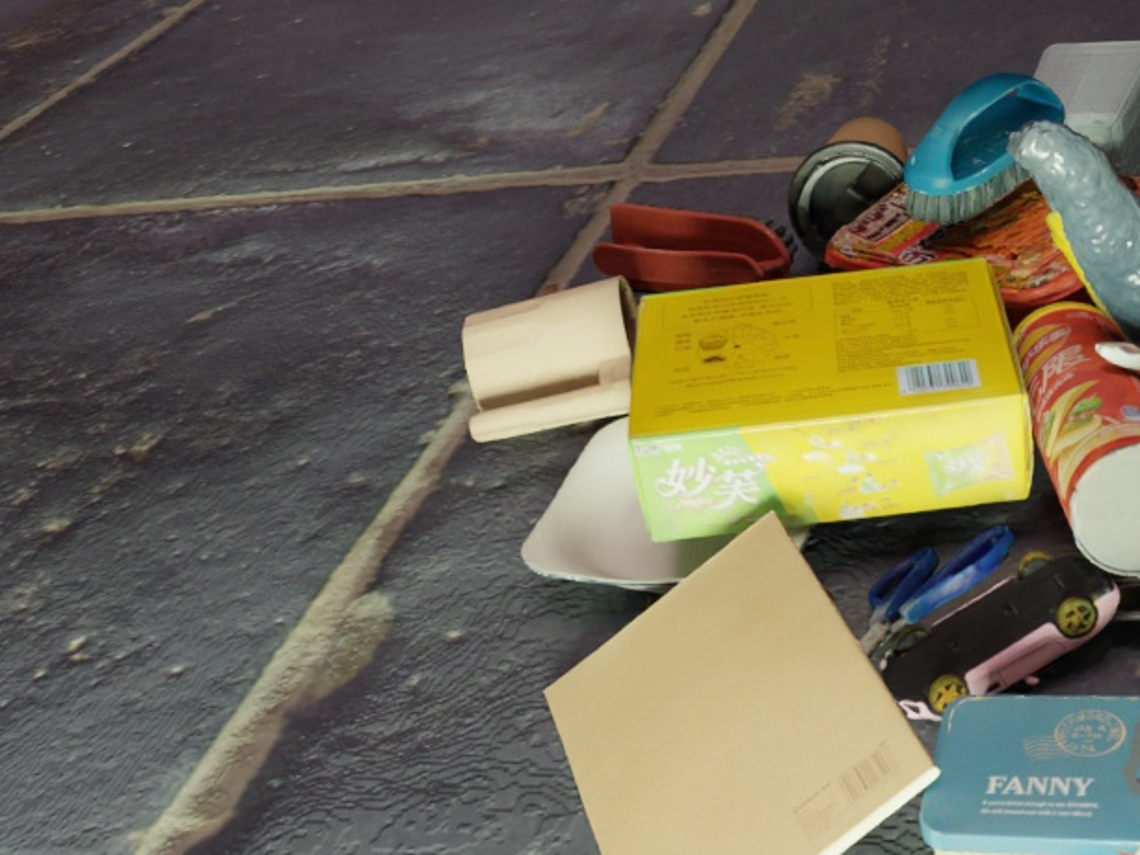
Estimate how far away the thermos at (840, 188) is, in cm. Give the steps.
Edges: (791, 228), (896, 128)
Real span across the view ≈ 10.6 cm
Span in pixels = √((896 - 791)² + (228 - 128)²) = 145 px
Focal length ≈ 1710 px
Depth = focal length · real span / span in pixels = 1710 · 10.6 / 145 = 125.0 cm
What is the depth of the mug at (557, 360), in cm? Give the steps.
Edges: (463, 360), (632, 360)
Real span across the view ≈ 10.7 cm
Span in pixels = 632 - 463 = 169 px
Depth = focal length · real span / span in pixels = 1710 · 10.7 / 169 = 108.3 cm
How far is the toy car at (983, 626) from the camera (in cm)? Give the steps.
Edges: (891, 694), (1104, 573)
Real span across the view ≈ 11.8 cm
Span in pixels = √((1104 - 891)² + (694 - 573)²) = 245 px
Depth = focal length · real span / span in pixels = 1710 · 11.8 / 245 = 82.4 cm
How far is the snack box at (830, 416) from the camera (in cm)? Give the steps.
Edges: (628, 421), (1021, 376)
Real span across the view ≈ 21.9 cm
Span in pixels = √((1021 - 628)² + (421 - 376)²) = 396 px
Depth = focal length · real span / span in pixels = 1710 · 21.9 / 396 = 94.6 cm
